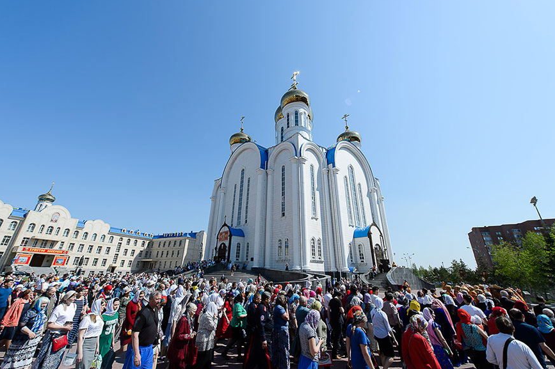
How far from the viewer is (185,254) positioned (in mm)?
45837

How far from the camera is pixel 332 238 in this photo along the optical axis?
72.5ft

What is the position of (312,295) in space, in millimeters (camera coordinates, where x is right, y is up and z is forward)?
(1117, -3571, 7454)

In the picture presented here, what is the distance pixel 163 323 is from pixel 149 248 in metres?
48.7

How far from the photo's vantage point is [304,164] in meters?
23.1

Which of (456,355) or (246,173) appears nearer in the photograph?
(456,355)

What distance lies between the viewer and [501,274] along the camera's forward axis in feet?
99.9

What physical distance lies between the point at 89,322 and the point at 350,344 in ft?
14.4

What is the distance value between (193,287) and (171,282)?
515 centimetres

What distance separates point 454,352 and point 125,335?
24.7 feet

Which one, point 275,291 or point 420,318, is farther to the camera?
point 275,291

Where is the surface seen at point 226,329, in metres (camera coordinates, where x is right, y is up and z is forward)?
(-1.27, -3.63, 5.80)

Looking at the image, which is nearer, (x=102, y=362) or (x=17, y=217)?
(x=102, y=362)

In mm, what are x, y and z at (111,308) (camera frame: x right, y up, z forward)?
(-3247, -2434, 4518)

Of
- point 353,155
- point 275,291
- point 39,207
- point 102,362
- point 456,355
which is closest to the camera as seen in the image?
point 102,362

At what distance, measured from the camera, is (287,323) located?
4511mm

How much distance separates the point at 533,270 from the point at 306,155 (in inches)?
1093

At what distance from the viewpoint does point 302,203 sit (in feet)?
69.6

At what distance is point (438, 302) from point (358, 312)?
9.48 ft

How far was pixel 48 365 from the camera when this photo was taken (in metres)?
3.91

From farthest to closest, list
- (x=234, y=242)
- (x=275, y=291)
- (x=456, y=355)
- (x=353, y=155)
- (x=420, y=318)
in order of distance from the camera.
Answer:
1. (x=353, y=155)
2. (x=234, y=242)
3. (x=275, y=291)
4. (x=456, y=355)
5. (x=420, y=318)

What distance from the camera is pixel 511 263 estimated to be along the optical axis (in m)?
27.5

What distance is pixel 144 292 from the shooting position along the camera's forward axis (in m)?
6.99
